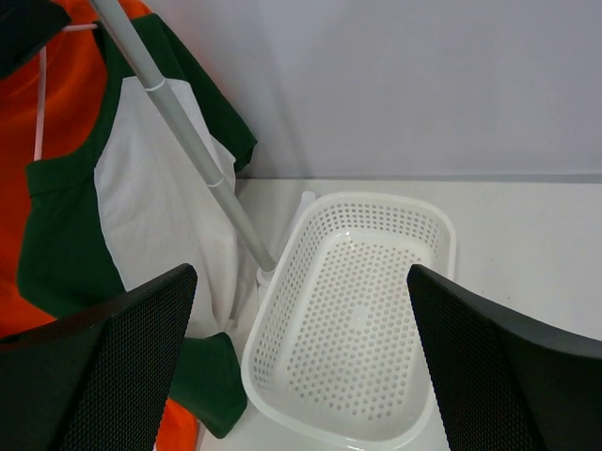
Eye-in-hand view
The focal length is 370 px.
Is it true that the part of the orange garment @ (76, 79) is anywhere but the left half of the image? no
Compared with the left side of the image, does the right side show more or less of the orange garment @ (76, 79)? less
